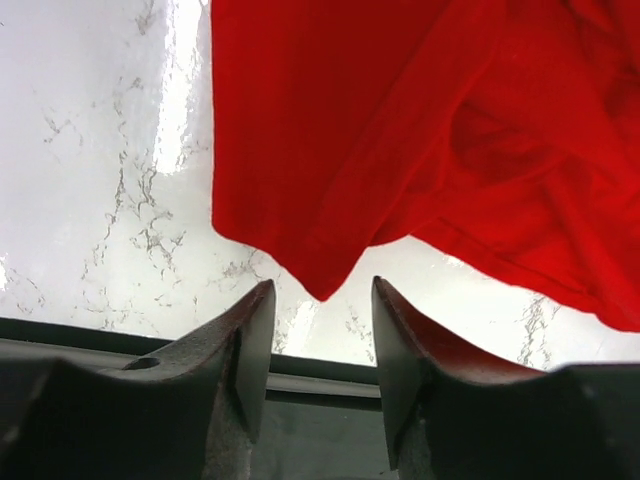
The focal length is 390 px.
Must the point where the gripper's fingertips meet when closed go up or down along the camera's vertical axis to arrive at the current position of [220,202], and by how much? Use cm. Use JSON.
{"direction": "up", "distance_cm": 3.5}

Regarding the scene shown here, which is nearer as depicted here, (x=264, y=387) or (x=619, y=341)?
(x=264, y=387)

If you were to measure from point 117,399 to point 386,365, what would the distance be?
7.8 cm

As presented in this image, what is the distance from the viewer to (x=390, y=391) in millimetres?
103

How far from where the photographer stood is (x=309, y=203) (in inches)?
6.45

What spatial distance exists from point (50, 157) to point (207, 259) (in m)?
0.07

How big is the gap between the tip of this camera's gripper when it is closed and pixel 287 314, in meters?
0.06

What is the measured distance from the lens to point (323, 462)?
10.30 inches

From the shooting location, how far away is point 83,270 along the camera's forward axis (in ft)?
0.56

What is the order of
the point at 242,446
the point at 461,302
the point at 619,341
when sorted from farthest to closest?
the point at 619,341 → the point at 461,302 → the point at 242,446

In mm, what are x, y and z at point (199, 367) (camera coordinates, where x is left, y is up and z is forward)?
(23, -23, 71)

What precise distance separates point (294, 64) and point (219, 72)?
0.088 ft

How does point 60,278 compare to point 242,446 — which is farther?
point 60,278

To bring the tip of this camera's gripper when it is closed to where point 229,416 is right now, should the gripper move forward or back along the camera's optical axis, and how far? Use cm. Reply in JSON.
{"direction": "back", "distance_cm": 7.2}

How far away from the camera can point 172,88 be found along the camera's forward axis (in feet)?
0.46

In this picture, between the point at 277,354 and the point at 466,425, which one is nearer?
the point at 466,425

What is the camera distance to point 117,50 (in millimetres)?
132

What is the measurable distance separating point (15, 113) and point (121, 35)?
48 millimetres

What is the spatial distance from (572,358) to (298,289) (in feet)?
0.62

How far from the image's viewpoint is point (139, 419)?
4.8cm

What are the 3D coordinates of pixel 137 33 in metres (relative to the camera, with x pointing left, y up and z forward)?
(0.063, 0.070, 0.130)

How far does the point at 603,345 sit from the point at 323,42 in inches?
9.86

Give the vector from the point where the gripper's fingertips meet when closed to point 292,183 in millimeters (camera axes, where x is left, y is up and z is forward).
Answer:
(12, 42, 11)

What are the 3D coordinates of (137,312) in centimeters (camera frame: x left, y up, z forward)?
(9.0, -3.4, 18.7)

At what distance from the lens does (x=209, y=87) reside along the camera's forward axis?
0.14 meters

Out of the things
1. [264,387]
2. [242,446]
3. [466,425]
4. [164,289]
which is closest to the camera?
[466,425]

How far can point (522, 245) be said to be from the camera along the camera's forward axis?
0.19 m
